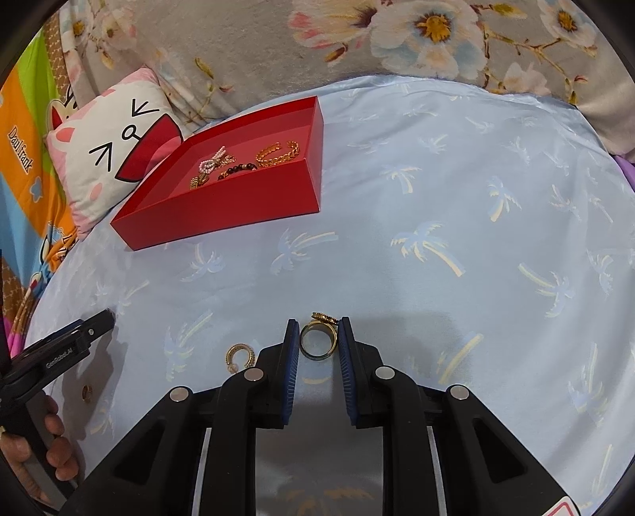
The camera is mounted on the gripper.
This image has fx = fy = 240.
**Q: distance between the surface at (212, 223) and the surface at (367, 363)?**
18.7 centimetres.

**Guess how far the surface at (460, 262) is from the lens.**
13.9 centimetres.

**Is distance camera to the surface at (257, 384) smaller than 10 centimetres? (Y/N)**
Y.

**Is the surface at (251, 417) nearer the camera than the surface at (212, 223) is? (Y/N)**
Y.

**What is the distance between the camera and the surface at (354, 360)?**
8.4 centimetres.

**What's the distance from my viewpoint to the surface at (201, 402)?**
6.6 centimetres.

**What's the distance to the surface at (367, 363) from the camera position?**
8.4 centimetres.

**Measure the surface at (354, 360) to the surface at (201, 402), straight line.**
5.6 centimetres.

